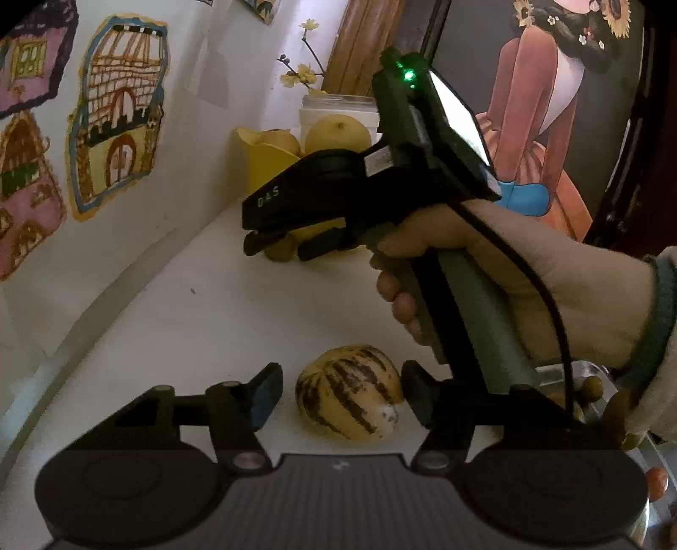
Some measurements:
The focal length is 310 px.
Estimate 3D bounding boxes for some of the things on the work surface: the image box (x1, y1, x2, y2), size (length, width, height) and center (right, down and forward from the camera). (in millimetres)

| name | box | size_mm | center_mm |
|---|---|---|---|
| striped yellow melon | [295, 345, 403, 441] | [43, 34, 52] | [1, 63, 136] |

